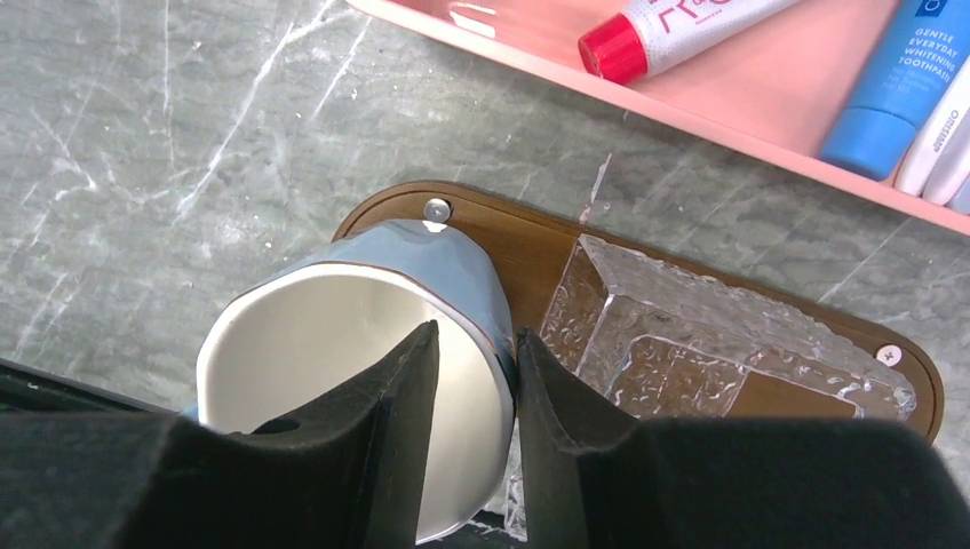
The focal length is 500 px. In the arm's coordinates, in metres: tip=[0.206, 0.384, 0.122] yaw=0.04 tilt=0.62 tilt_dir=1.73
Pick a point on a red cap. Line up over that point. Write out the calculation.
Red cap: at (611, 46)
Where the gripper would land: (496, 267)
Offset right in the picture ~ 0.047 m
Offset up in the picture ~ 0.094 m
Picture right, in the arm's axes = (cos(yaw), sin(yaw)) = (cos(0.04), sin(0.04)) = (0.999, 0.040)
Picture up, in the arm's axes = (-sin(yaw), cos(yaw)) = (-0.040, 0.999)
Move = offset right * picture right + offset up * picture up = 0.047 * (0.999, 0.040) + 0.094 * (-0.040, 0.999) = (0.043, 0.096) m
New position = tip + move = (0.206, 0.384) + (0.043, 0.096) = (0.249, 0.480) m
Distance to move = sqrt(0.043**2 + 0.096**2) = 0.105 m
Lined up before the move (within 0.02 m)? 0.105 >= 0.02, so no
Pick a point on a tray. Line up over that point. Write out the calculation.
Tray: at (756, 96)
Where the gripper would land: (496, 267)
Offset right in the picture ~ 0.117 m
Offset up in the picture ~ 0.076 m
Picture right, in the arm's axes = (cos(yaw), sin(yaw)) = (cos(0.04), sin(0.04)) = (0.999, 0.040)
Picture up, in the arm's axes = (-sin(yaw), cos(yaw)) = (-0.040, 0.999)
Move = offset right * picture right + offset up * picture up = 0.117 * (0.999, 0.040) + 0.076 * (-0.040, 0.999) = (0.114, 0.081) m
New position = tip + move = (0.206, 0.384) + (0.114, 0.081) = (0.320, 0.465) m
Distance to move = sqrt(0.114**2 + 0.081**2) = 0.140 m
Lined up before the move (within 0.02 m)? 0.140 >= 0.02, so no
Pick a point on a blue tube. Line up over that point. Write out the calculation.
Blue tube: at (921, 52)
Where the gripper would land: (496, 267)
Offset right in the picture ~ 0.170 m
Offset up in the picture ~ 0.091 m
Picture right, in the arm's axes = (cos(yaw), sin(yaw)) = (cos(0.04), sin(0.04)) = (0.999, 0.040)
Picture up, in the arm's axes = (-sin(yaw), cos(yaw)) = (-0.040, 0.999)
Move = offset right * picture right + offset up * picture up = 0.170 * (0.999, 0.040) + 0.091 * (-0.040, 0.999) = (0.166, 0.098) m
New position = tip + move = (0.206, 0.384) + (0.166, 0.098) = (0.372, 0.482) m
Distance to move = sqrt(0.166**2 + 0.098**2) = 0.193 m
Lined up before the move (within 0.02 m)? 0.193 >= 0.02, so no
